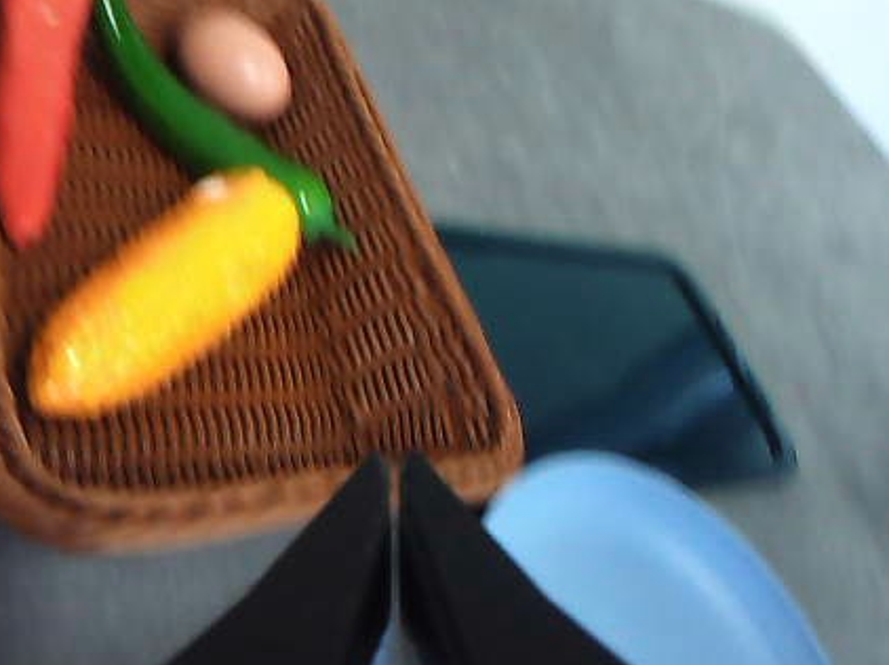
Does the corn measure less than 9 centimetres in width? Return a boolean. true
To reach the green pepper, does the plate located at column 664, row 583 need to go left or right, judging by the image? left
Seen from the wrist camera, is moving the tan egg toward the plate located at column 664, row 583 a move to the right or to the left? right
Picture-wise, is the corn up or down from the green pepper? down
